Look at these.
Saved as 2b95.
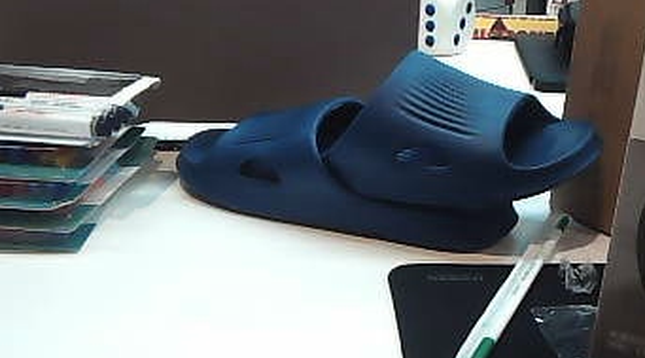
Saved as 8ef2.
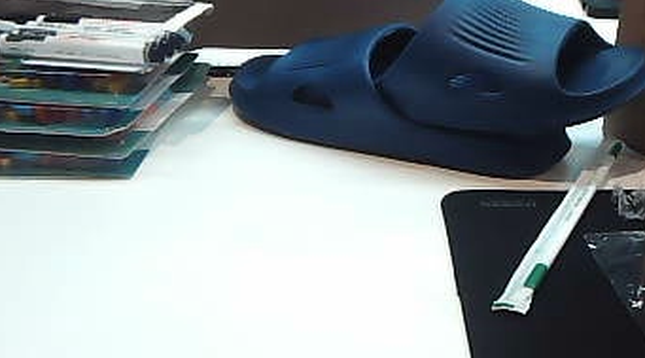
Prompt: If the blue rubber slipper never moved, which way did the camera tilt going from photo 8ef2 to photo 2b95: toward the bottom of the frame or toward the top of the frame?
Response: toward the top of the frame

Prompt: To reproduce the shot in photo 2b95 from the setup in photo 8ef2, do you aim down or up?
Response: up

